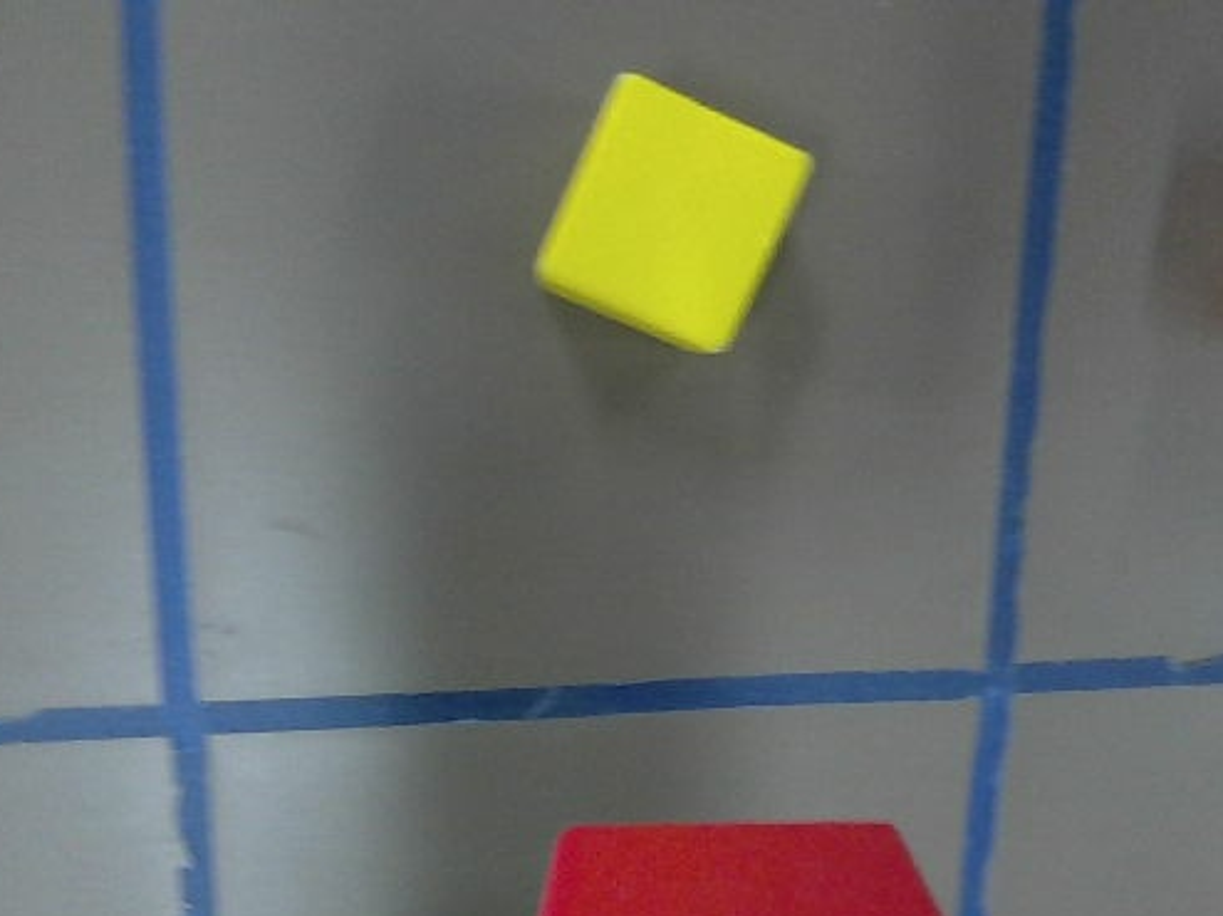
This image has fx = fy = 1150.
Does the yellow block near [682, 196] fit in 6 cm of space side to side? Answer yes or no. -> Yes.
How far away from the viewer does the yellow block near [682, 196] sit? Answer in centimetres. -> The distance from the camera to the yellow block near [682, 196] is 26.5 cm.
